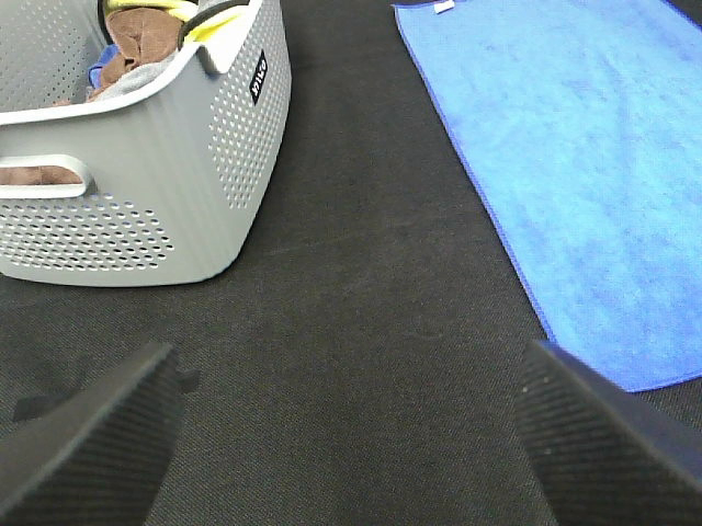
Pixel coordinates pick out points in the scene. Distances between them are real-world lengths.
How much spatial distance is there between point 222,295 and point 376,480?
7.63 inches

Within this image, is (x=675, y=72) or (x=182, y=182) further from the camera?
(x=675, y=72)

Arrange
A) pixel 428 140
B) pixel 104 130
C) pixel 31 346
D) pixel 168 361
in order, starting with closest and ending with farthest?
pixel 168 361
pixel 104 130
pixel 31 346
pixel 428 140

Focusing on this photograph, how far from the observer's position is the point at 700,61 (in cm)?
59.5

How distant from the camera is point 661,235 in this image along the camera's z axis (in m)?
0.45

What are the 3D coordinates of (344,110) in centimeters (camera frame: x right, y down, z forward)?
(-0.5, -14.3, 60.1)

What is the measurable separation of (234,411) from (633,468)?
1.116 feet

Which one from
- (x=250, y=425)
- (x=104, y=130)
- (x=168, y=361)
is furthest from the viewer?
(x=250, y=425)

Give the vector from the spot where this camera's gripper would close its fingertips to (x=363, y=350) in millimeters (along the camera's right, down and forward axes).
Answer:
(11, 52, 285)

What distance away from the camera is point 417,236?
0.47m

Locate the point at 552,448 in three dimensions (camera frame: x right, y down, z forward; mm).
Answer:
(39, 40, 105)

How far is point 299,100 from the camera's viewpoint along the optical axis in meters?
0.62

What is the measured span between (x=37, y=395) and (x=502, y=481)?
0.34 meters

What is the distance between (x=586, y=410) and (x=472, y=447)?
28.4 cm

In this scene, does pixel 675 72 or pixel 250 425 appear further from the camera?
pixel 675 72

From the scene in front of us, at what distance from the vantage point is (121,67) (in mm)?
590

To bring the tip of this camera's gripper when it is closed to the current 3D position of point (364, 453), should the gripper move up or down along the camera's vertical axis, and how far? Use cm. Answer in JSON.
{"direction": "down", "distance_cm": 10.9}

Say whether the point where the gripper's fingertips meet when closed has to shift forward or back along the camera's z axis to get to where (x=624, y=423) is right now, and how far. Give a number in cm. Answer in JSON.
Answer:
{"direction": "back", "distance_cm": 3.7}

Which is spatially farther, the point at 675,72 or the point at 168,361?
the point at 675,72

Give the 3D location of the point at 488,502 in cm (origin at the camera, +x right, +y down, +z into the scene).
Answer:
(8.5, 16.0, 33.1)

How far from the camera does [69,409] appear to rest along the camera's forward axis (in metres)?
0.09

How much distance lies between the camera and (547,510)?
325 millimetres

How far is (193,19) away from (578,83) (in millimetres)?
413

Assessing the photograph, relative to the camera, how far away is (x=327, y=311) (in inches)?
16.95

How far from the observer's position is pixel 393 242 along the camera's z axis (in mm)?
471

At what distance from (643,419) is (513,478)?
0.936 feet

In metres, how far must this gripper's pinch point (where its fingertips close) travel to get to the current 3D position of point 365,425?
0.27
